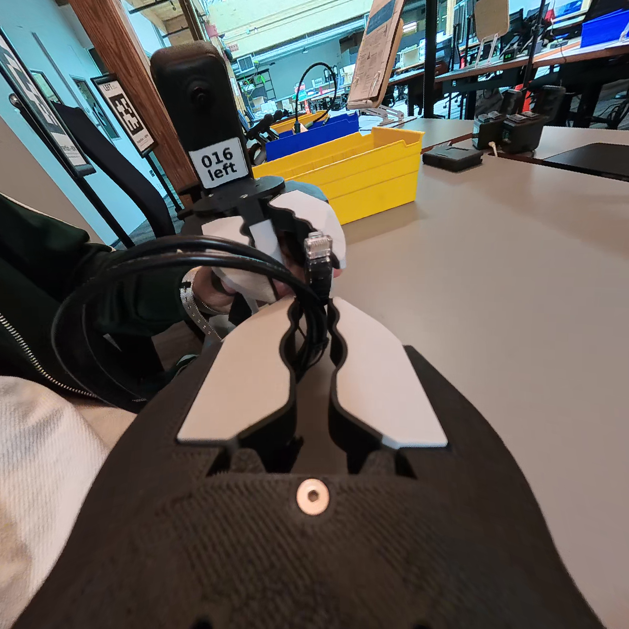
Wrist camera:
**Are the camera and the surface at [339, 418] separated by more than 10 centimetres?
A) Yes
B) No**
B)

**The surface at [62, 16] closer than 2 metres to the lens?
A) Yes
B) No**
B)

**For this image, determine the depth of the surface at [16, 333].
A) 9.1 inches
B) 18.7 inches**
A)

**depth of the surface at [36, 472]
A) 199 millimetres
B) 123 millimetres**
A)

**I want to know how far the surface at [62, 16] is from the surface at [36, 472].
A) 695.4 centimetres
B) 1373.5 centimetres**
A)

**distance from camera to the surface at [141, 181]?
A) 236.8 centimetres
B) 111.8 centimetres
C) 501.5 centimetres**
B)

